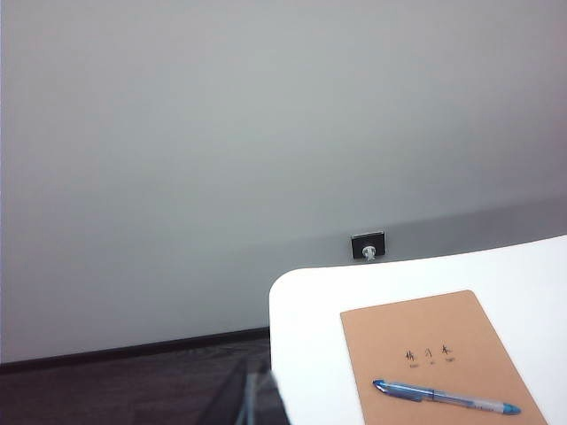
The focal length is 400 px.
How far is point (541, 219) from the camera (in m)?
1.057
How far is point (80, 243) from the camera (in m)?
1.043
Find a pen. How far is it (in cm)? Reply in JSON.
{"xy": [414, 393], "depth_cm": 45.1}
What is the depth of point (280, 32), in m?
0.718
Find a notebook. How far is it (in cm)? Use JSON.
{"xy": [438, 343], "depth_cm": 50.1}
